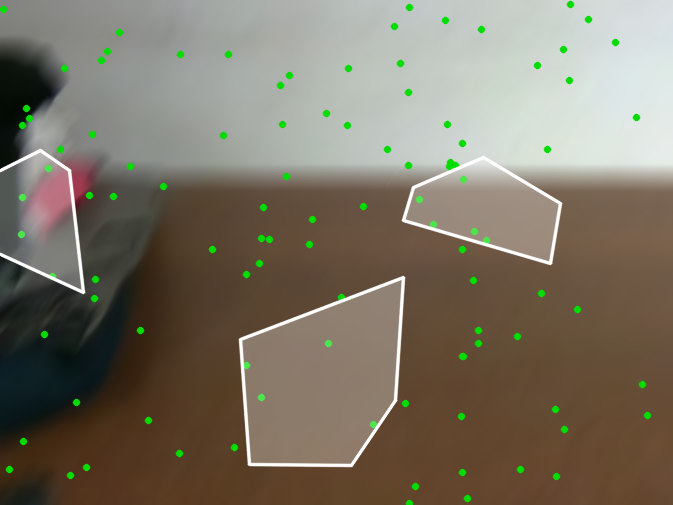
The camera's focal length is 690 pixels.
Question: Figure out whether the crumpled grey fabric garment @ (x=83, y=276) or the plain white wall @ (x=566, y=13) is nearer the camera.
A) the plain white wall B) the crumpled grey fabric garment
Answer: B

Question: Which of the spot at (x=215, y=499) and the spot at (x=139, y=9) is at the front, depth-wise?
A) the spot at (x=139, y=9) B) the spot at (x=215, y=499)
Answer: B

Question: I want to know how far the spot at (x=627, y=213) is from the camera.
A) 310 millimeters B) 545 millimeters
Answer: B

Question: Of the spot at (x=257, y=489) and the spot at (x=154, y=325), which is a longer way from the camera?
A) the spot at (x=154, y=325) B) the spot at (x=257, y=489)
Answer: A

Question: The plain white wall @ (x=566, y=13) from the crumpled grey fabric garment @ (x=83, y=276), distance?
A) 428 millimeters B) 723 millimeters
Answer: A

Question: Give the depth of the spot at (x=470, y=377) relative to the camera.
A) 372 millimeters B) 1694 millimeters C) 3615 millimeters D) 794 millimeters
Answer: A

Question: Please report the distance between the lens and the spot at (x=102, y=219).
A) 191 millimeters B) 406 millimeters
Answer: B

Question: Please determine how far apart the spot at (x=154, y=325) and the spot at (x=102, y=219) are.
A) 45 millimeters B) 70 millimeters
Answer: B

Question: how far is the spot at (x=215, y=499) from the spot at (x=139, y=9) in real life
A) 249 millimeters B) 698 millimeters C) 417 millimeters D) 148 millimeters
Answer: C

